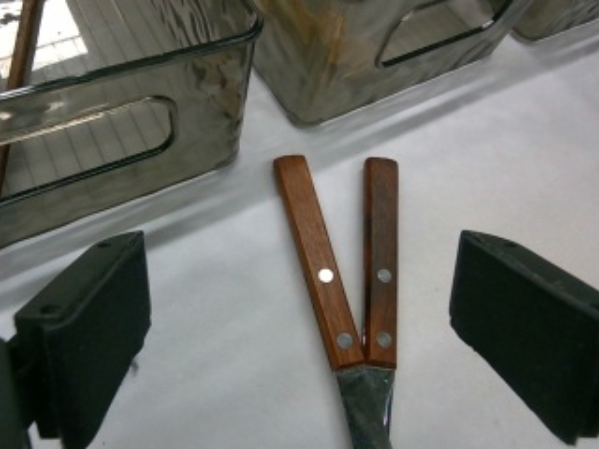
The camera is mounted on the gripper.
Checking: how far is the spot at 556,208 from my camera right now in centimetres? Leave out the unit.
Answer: 22.2
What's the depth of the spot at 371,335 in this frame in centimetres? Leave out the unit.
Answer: 16.3
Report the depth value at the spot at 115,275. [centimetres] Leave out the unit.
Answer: 7.6
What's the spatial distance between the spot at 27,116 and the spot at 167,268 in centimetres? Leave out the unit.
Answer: 8.0
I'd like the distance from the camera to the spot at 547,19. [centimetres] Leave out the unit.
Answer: 26.3
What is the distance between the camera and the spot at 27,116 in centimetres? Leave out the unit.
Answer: 10.7
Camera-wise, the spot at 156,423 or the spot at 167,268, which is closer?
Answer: spot at 156,423
